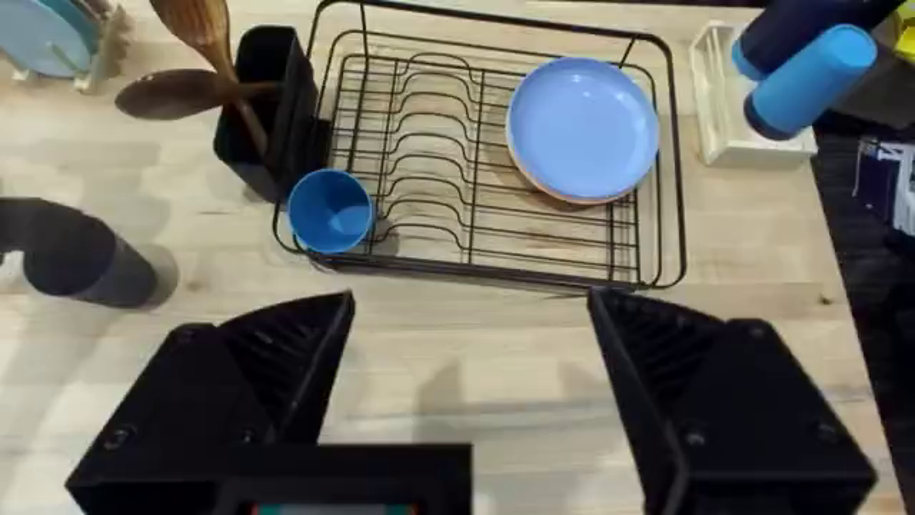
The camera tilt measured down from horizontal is 72 degrees.
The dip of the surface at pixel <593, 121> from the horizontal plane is 8 degrees.
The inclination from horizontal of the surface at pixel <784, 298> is 0 degrees.
